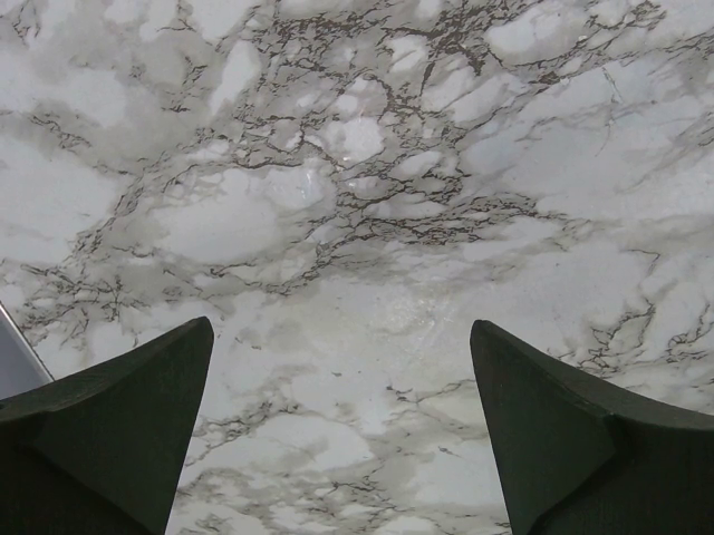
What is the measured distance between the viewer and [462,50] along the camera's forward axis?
0.198 meters

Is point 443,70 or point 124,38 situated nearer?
point 443,70

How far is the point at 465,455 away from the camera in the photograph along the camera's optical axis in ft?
0.888

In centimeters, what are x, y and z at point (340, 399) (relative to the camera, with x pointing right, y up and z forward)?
(-1.3, -8.1, 27.8)

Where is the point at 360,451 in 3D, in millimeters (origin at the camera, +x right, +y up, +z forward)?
(0, -119, 288)

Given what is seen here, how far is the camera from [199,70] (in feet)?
0.746

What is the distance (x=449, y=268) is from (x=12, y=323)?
32.2 centimetres

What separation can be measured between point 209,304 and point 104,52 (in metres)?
0.152

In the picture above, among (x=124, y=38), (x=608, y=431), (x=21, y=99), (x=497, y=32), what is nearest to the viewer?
(x=608, y=431)

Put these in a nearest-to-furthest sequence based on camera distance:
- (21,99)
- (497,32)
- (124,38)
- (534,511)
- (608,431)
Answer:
(608,431)
(534,511)
(497,32)
(124,38)
(21,99)

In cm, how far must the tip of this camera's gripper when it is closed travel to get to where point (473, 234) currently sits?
10.6

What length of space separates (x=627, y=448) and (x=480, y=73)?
18.0cm

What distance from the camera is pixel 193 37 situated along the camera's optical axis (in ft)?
0.729

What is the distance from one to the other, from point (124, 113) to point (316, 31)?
12.1 cm

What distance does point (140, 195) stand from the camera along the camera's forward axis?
260 mm

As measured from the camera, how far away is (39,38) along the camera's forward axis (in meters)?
0.241

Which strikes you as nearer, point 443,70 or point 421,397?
point 443,70

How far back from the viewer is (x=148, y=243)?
27.0 centimetres

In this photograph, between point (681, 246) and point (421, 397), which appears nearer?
point (681, 246)

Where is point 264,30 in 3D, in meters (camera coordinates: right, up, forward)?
(-0.047, 0.119, 0.214)

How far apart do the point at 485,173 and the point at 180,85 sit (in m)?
0.167

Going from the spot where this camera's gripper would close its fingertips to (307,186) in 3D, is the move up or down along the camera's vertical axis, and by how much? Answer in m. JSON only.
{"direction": "up", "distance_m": 0.065}

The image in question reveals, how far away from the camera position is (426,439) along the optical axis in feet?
0.897

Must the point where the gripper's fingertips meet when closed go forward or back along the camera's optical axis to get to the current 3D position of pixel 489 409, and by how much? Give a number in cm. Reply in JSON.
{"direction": "back", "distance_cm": 2.1}

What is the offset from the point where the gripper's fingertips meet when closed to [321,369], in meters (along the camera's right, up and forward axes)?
(-0.017, -0.041, 0.124)

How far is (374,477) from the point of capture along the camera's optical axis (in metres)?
0.293

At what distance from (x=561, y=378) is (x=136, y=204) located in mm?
255
